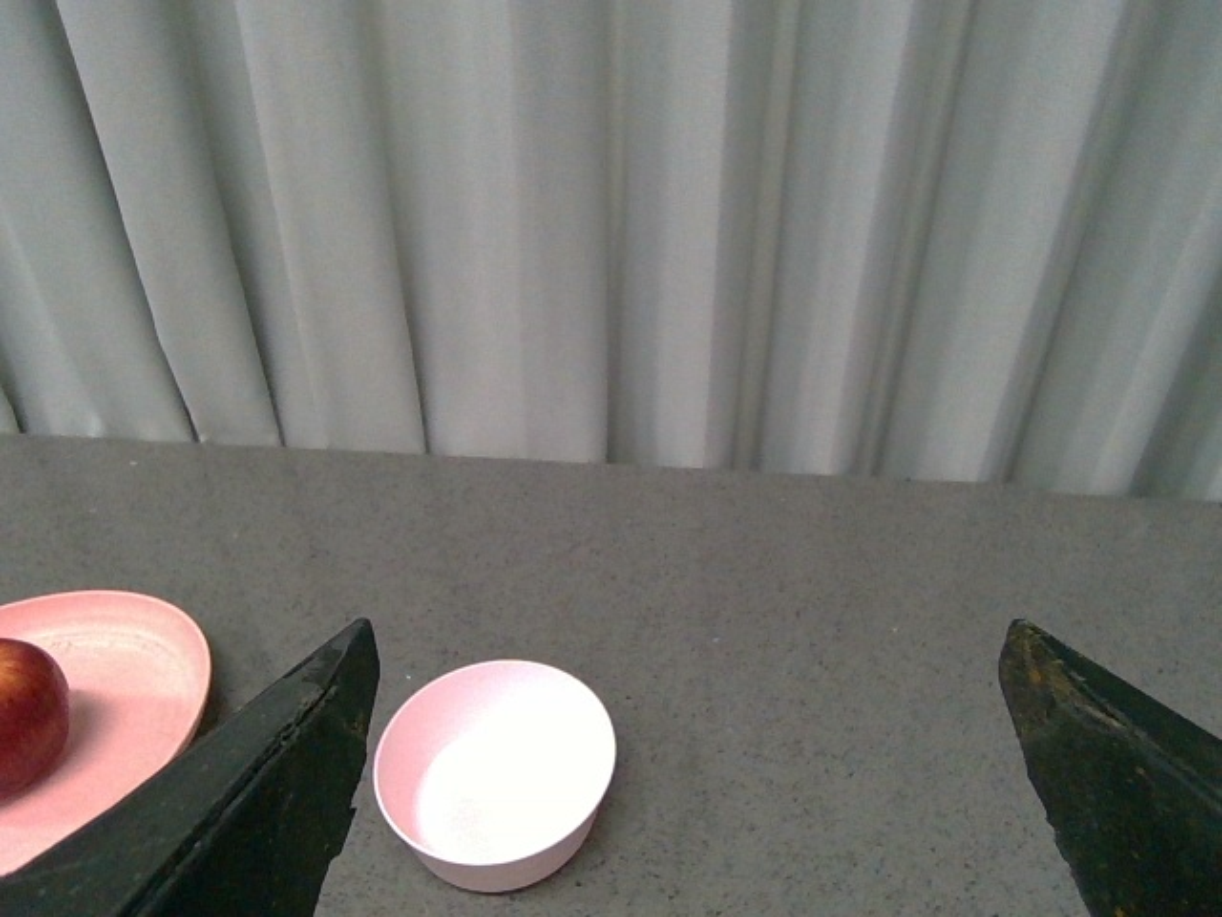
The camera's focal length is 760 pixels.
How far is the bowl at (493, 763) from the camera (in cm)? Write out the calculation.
True span ~ 12.2 cm
Opposite edges: (439, 875), (544, 665)
Span in the image = sqrt((544 - 439)**2 + (875 - 665)**2) = 235 px
Depth = focal length * true span / span in the image = 760 * 12.2 / 235 = 39.5 cm
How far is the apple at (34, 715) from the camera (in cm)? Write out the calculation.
True span ~ 7.3 cm
Opposite edges: (34, 646), (34, 782)
Span in the image = 782 - 646 = 136 px
Depth = focal length * true span / span in the image = 760 * 7.3 / 136 = 40.8 cm
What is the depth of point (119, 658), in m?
0.50
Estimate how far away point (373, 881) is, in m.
0.38
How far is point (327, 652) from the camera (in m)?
0.09
